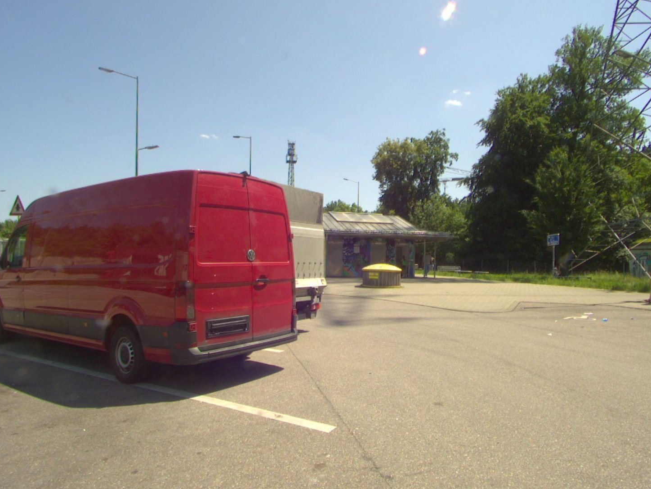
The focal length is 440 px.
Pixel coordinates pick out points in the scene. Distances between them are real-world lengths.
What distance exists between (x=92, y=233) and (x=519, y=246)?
4842 centimetres

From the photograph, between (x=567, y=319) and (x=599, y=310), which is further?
(x=599, y=310)

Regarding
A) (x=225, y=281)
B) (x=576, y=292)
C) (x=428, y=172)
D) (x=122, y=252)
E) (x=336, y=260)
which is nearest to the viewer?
(x=225, y=281)

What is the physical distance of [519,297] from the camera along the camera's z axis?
56.3 feet

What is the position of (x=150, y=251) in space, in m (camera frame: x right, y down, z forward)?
(-2.08, 0.08, 5.26)

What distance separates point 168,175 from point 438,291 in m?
16.0

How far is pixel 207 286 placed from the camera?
501 cm

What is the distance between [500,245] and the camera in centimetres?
5172

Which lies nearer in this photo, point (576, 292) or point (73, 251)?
point (73, 251)

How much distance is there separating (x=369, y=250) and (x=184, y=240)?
83.3 ft

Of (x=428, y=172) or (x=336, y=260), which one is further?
(x=428, y=172)

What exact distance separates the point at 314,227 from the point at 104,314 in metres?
4.65

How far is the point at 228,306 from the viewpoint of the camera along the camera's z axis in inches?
205

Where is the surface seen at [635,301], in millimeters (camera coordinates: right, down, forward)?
(10983, 1940, 15585)

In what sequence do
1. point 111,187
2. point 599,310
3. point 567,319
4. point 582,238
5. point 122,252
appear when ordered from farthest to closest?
point 582,238 → point 599,310 → point 567,319 → point 111,187 → point 122,252

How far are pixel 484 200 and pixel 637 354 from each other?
47557 millimetres

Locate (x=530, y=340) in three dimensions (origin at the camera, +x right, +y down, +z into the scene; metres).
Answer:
(3.85, 1.73, 8.28)

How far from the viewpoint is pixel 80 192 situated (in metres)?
6.49

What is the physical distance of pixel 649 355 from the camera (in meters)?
6.87

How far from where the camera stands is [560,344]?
789cm

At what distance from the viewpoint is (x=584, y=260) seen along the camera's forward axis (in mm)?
43740

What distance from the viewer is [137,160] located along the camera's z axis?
2735 cm

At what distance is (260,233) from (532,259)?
49661 millimetres
